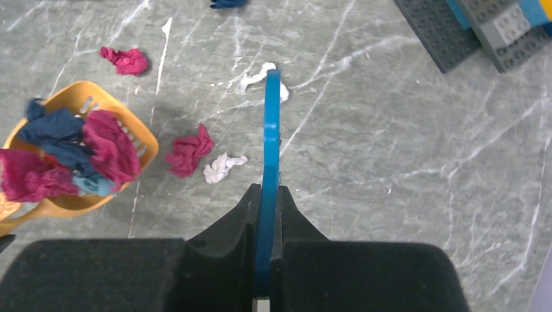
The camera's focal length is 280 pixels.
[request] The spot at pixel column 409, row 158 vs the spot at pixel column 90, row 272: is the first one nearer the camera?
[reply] no
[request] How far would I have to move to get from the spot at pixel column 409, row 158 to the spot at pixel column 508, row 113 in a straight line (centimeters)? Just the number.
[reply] 15.1
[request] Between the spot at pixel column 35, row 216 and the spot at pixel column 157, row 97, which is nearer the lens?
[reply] spot at pixel column 35, row 216
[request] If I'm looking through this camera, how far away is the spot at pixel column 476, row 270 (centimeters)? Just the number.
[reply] 41.5
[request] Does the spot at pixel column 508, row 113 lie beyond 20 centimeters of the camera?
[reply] yes
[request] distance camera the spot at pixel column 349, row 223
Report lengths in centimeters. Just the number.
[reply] 39.8
